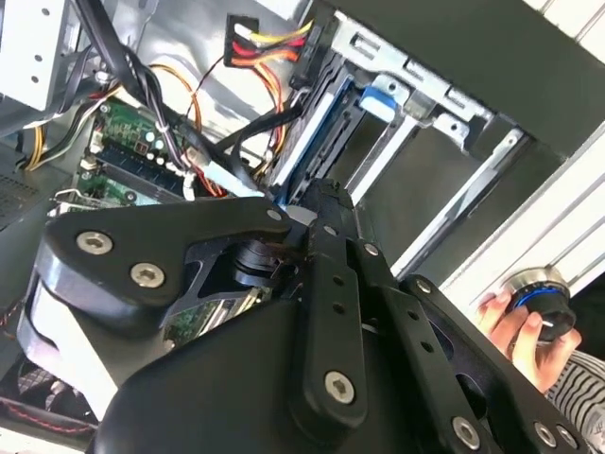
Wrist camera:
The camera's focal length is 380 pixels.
* **depth to the point at [216, 374]:** 6 cm.
* **the point at [108, 392] distance to camera:** 6 cm.
* **the point at [488, 165] depth value:** 17 cm.
* **camera depth of the point at [225, 192]:** 30 cm.
* **the point at [366, 210] camera range:** 35 cm.
* **camera depth of the point at [158, 38]:** 30 cm.
* **range to the point at [550, 113]:** 16 cm.
